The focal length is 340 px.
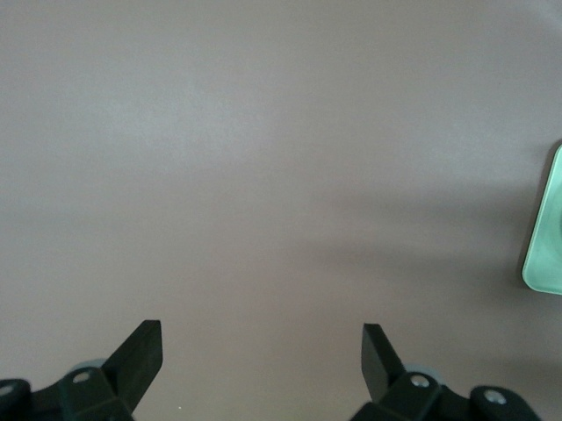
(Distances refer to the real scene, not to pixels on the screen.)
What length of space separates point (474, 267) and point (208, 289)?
470 millimetres

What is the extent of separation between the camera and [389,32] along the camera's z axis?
1.756ft

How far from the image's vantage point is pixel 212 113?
0.559 metres

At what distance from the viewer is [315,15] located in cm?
53.3

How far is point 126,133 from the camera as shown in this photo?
56.6cm

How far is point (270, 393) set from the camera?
2.078ft

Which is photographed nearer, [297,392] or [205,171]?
[205,171]

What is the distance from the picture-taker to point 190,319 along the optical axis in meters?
0.614

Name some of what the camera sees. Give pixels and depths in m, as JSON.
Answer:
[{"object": "green tray", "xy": [546, 237], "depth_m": 0.576}]

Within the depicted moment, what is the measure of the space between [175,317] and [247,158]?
1.031 ft

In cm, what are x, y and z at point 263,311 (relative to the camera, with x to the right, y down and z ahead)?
(-3.6, 17.5, 60.9)

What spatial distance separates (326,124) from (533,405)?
64.2 cm

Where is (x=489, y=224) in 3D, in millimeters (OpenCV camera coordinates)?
(353, 18, 579)

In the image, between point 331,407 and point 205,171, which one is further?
point 331,407

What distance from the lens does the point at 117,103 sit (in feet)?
1.832

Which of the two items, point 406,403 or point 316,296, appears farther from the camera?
point 316,296

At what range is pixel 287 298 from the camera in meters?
0.605

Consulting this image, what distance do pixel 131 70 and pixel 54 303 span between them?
437mm
